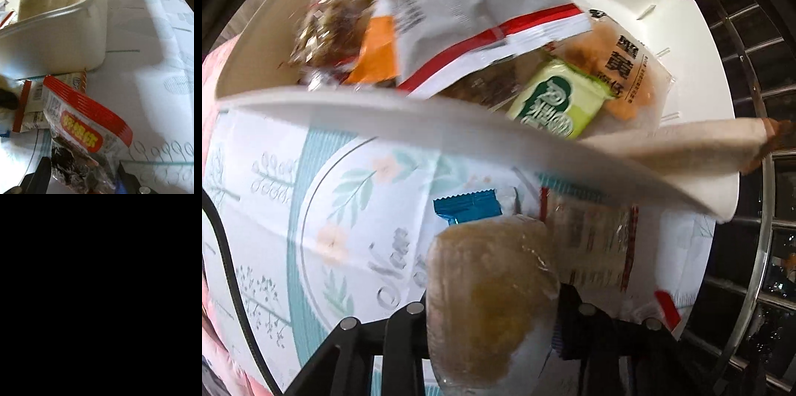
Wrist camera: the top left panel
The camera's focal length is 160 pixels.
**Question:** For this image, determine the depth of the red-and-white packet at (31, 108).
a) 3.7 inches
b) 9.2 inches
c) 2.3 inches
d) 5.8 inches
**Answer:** d)

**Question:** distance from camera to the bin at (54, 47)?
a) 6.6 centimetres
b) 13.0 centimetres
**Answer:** b)

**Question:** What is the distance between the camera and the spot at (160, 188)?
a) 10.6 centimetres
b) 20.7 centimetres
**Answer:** a)

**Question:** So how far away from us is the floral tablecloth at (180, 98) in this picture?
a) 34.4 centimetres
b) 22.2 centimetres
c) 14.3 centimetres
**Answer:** c)

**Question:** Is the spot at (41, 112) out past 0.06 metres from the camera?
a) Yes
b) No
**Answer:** a)

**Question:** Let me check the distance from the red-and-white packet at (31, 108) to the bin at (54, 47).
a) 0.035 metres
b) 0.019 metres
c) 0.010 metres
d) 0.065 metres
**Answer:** d)

